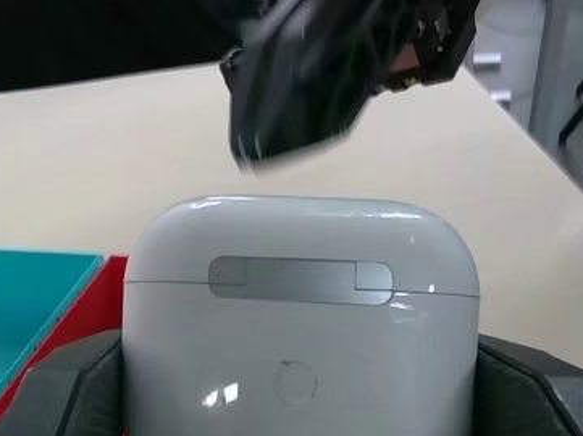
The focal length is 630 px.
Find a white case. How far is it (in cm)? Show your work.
Pixel: (299, 349)
Edges: (123, 341), (475, 355)
Span in pixels = sqrt((475 - 123)^2 + (355 - 341)^2) = 352 px
True span: about 5.2 cm
Distance = focal length * true span / span in pixels = 630 * 5.2 / 352 = 9.3 cm
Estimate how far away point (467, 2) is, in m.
0.178
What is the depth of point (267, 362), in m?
0.090
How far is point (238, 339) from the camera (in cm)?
9.0
